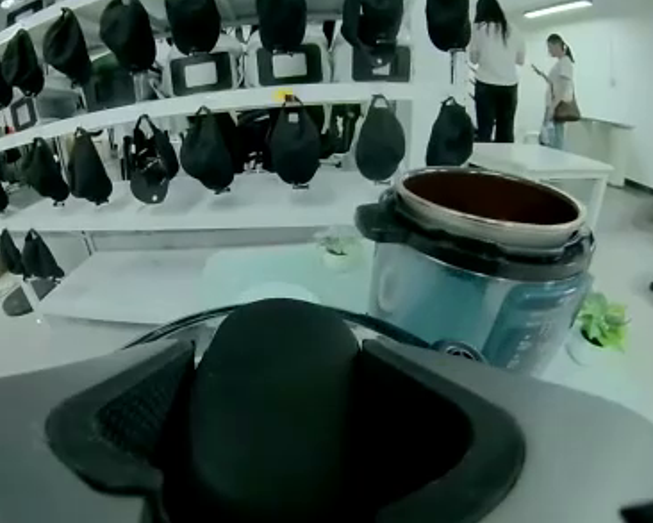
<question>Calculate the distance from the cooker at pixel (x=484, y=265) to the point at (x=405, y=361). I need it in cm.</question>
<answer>Roughly 15.8cm</answer>
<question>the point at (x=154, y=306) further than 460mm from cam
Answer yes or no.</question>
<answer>Yes</answer>
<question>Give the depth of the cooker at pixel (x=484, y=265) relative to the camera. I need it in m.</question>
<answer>Roughly 0.214m</answer>
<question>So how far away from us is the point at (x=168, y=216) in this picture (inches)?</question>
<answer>Roughly 32.5in</answer>
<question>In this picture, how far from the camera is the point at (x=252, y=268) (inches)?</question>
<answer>Roughly 21.4in</answer>
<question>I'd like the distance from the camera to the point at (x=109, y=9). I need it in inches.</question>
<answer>Roughly 14.8in</answer>
